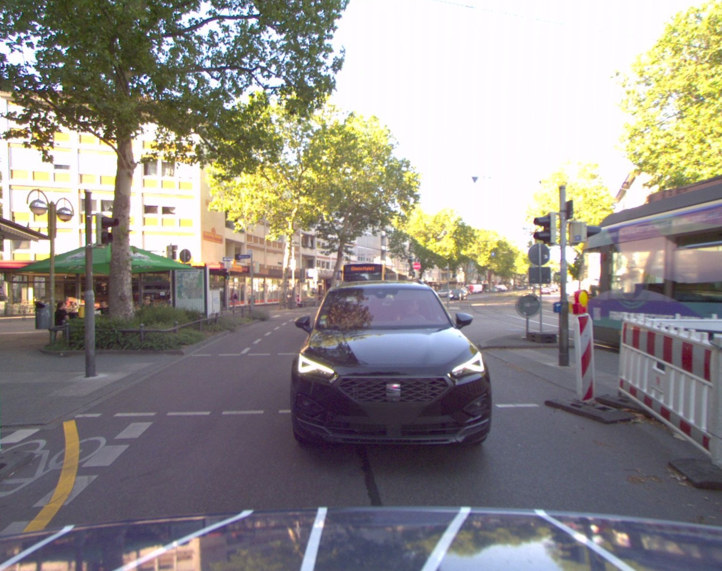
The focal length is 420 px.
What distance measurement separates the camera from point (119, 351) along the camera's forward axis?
972cm

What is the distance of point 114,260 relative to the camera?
11340 mm

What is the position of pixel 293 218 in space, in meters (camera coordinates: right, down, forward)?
(-5.07, -4.80, 30.21)

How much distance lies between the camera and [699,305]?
7954 mm

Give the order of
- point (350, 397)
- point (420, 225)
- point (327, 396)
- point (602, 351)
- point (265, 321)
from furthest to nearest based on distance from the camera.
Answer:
point (420, 225)
point (265, 321)
point (602, 351)
point (327, 396)
point (350, 397)

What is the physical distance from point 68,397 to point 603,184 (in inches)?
2544

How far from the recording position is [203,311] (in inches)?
629

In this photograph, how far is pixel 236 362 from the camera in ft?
31.0

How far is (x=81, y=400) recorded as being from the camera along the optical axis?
6.16 meters

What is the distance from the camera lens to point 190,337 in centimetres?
1115

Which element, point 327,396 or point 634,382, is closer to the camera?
point 327,396

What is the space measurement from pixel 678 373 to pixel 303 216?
2878cm

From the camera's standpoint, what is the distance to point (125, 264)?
11.4 m

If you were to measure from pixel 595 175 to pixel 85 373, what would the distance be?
207 ft

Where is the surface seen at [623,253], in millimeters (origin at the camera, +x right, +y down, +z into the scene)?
(5608, -666, 9781)

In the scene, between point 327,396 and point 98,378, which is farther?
point 98,378

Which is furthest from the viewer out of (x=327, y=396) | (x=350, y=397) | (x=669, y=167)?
(x=669, y=167)

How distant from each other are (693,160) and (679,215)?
25905 millimetres

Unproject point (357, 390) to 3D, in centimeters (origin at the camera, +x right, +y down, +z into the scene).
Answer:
(-5, 83, 329)

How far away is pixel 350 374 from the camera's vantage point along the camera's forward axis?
145 inches

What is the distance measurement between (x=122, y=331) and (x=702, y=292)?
478 inches

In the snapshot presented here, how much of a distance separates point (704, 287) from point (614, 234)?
8.41 ft

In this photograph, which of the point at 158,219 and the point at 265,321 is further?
the point at 158,219
